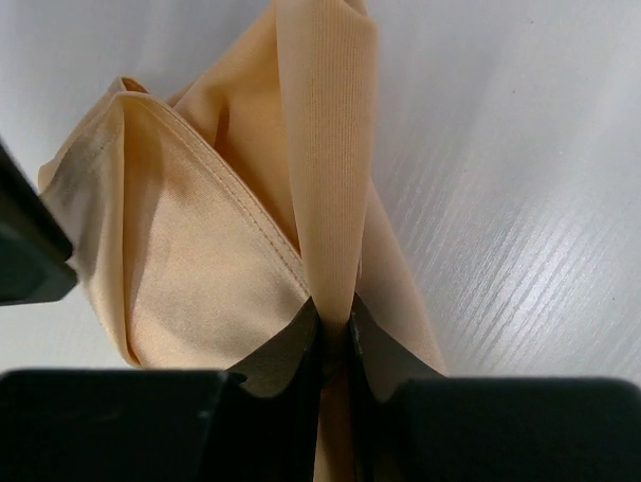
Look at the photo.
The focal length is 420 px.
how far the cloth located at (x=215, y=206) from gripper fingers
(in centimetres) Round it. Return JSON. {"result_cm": 5}
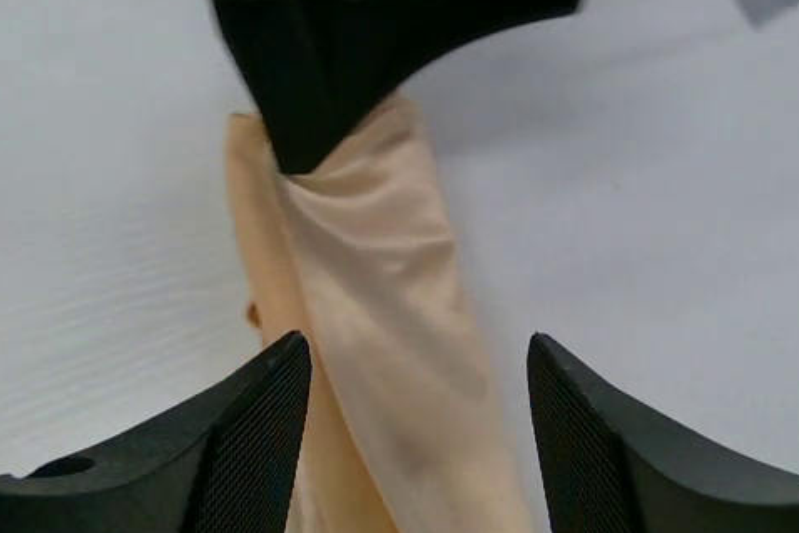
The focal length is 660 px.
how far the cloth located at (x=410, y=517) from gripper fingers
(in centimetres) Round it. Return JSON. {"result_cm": 12}
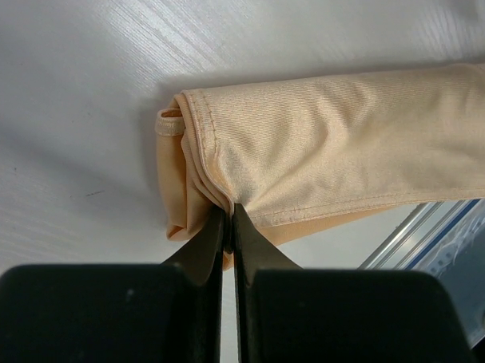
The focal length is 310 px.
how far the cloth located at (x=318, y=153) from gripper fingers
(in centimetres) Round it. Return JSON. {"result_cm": 6}
